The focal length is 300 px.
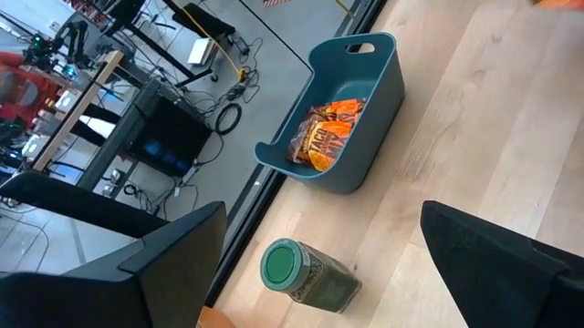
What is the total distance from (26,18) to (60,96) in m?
1.240

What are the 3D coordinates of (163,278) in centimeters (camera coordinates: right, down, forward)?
(-3.0, 2.5, 6.7)

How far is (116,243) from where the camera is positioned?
2495 millimetres

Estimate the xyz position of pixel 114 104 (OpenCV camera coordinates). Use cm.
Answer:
(-166.5, -58.0, 272.1)

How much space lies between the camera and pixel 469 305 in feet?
0.270

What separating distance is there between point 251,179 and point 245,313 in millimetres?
1551

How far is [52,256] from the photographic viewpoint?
9.737 feet

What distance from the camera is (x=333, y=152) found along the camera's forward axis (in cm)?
38.9

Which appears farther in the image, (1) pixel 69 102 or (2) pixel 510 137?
(1) pixel 69 102

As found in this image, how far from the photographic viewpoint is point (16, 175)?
45.99 inches

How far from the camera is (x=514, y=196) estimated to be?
0.877 feet

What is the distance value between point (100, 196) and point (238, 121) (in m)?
1.160

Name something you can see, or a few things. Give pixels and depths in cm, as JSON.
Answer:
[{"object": "dark-green jar", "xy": [306, 272], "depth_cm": 24.7}]

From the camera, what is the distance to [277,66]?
2.405 metres

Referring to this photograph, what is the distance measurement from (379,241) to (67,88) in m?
2.723

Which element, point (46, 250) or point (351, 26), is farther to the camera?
point (46, 250)

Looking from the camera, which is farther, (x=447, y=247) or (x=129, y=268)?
(x=447, y=247)

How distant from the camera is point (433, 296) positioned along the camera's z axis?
0.880 feet
